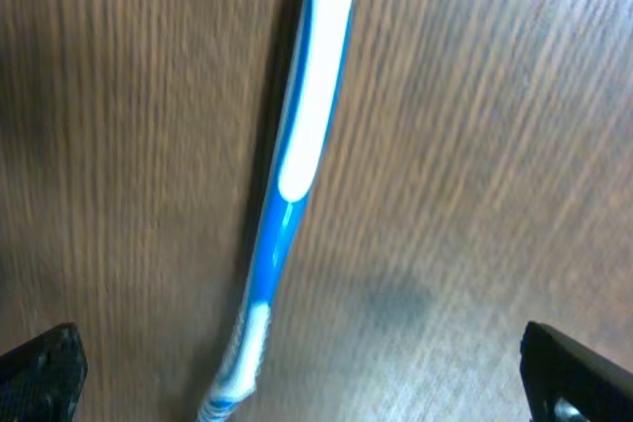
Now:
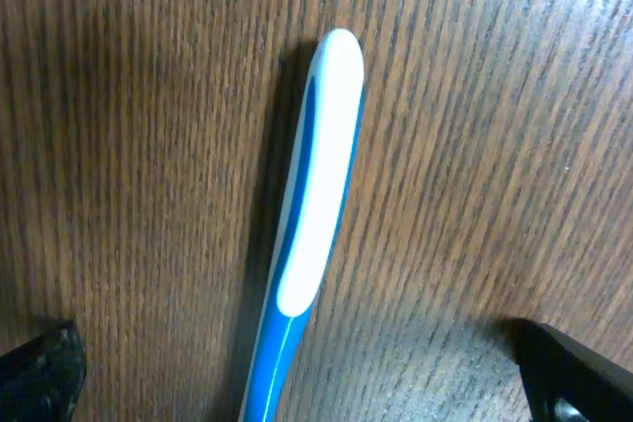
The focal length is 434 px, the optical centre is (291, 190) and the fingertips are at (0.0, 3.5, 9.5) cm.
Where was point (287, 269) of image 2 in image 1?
[288, 152]
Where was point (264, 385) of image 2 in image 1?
[265, 265]
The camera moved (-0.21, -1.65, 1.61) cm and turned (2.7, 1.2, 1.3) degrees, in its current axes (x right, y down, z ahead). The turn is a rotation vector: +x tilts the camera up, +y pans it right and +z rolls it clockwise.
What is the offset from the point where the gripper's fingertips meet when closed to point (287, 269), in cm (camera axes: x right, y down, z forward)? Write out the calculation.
Same point in image 1: (288, 152)
Lens distortion: small
With the camera's turn undone = (288, 152) rotated by (-2.7, -1.2, -1.3) degrees = (278, 173)
Shift in y = 173 - 269 = -96 px
Pixels from centre = 173 - 190 = -17 px
Depth = (focal length × move down - pixels from centre × move ahead) / shift = (434 × (-1.65) - (-17) × 1.61) / (-96) = (-716.1 - (-27.37)) / (-96) = -688.73 / (-96) = 7.2 cm
Right of the camera = (x - centre x) × depth / focal length = (287 - 291) × 7.2 / 434 = -0.1 cm
Down from the camera = (y - centre y) × depth / focal length = (269 - 190) × 7.2 / 434 = 1.3 cm
Offset = (right, down, depth) - fingertips = (-0.1, 1.3, 7.2) - (0.0, 3.5, 9.5) = (-0.1, -2.2, -2.3) cm
Is that point where the fingertips would close? no
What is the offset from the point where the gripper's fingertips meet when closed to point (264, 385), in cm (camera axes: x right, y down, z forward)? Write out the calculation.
Same point in image 1: (265, 265)
Lens distortion: small
With the camera's turn undone = (265, 265) rotated by (-2.7, -1.2, -1.3) degrees = (258, 287)
Shift in y = 287 - 385 = -98 px
Pixels from centre = 287 - 190 = 97 px
Depth = (focal length × move down - pixels from centre × move ahead) / shift = (434 × (-1.65) - 97 × 1.61) / (-98) = (-716.1 - 156.17) / (-98) = -872.27 / (-98) = 8.9 cm
Right of the camera = (x - centre x) × depth / focal length = (264 - 291) × 8.9 / 434 = -0.6 cm
Down from the camera = (y - centre y) × depth / focal length = (385 - 190) × 8.9 / 434 = 4.0 cm
Offset = (right, down, depth) - fingertips = (-0.6, 4.0, 8.9) - (0.0, 3.5, 9.5) = (-0.6, 0.5, -0.6) cm
Is that point where the fingertips would close? yes
